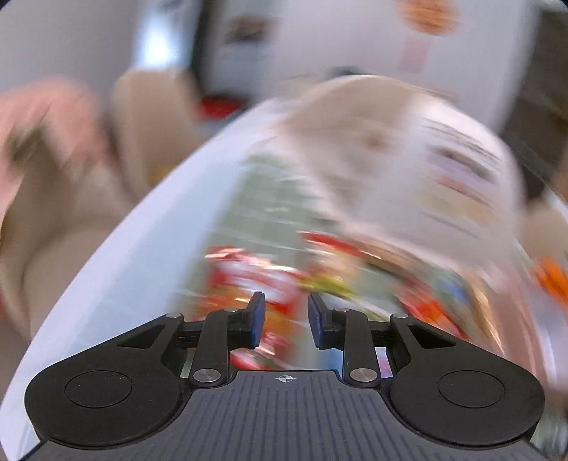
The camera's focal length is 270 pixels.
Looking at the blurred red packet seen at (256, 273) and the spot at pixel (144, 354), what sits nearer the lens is the spot at pixel (144, 354).
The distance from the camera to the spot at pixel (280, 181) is 43.2 centimetres.
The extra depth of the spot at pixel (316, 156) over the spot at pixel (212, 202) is 18.2 centimetres.
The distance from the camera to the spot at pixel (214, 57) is 277.8 centimetres.
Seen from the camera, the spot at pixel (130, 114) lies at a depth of 63.7 centimetres.
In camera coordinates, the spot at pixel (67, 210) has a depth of 55.7 centimetres.
